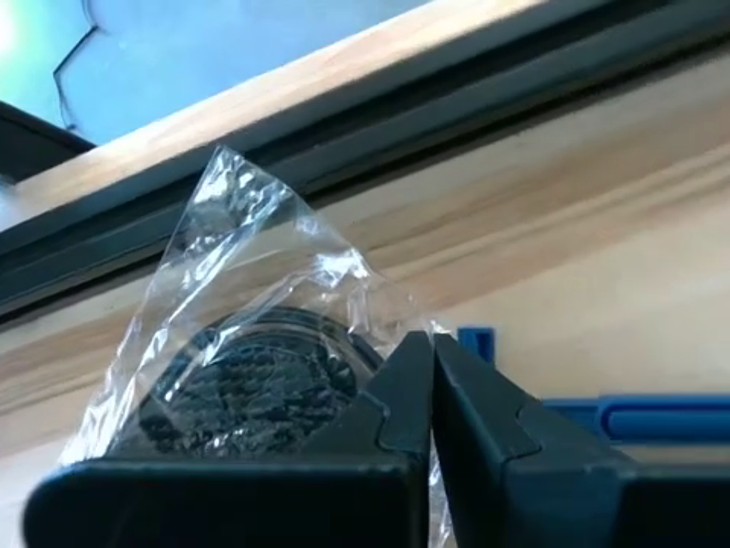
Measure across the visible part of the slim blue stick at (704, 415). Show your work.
True size ≈ 1.0 cm
Opposite edges: (704, 395), (704, 443)
Size in pixels = 443 - 395 = 48 px
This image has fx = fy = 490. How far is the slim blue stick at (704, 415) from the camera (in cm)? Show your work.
Distance = focal length × true size / size in pixels = 490 × 1.0 / 48 = 10.2 cm
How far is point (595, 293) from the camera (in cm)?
11.4
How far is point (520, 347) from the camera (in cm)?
11.6
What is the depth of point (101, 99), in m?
1.232
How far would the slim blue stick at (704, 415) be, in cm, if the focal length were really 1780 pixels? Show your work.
Distance = focal length × true size / size in pixels = 1780 × 1.0 / 48 = 37.1 cm
